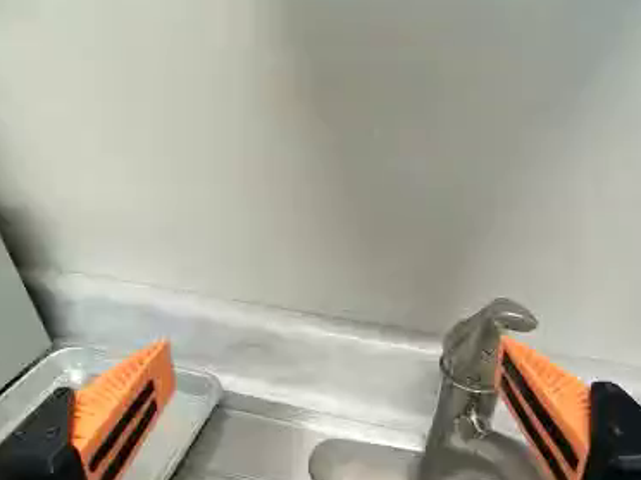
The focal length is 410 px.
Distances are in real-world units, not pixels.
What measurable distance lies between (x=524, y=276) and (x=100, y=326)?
1.635ft

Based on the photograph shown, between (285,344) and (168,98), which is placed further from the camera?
(285,344)

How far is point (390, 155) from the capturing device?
13.98 inches

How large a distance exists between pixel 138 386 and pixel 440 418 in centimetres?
25.1

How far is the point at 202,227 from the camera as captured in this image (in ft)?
1.470

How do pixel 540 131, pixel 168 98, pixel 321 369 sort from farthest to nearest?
pixel 321 369
pixel 168 98
pixel 540 131

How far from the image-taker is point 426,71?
12.46 inches

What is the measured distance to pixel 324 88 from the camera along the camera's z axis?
0.344 meters

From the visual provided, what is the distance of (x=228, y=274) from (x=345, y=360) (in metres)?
0.163

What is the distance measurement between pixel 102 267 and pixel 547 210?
50.0 cm

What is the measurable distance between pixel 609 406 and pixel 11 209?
0.619m

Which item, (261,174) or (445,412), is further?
(261,174)

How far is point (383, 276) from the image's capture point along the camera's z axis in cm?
41.5

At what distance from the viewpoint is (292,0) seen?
320mm

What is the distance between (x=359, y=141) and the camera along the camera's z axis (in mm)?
357

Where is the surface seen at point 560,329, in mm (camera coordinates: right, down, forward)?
(231, 87, 387)

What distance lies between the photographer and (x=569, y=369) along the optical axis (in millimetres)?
392

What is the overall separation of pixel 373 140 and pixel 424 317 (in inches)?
7.54

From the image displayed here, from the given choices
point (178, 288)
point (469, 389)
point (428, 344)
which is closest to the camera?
point (469, 389)

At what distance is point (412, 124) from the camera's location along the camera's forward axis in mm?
338

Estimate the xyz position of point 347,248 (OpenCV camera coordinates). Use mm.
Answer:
(27, 10, 411)

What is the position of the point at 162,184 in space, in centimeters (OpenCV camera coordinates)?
(-16.4, -5.6, 43.6)
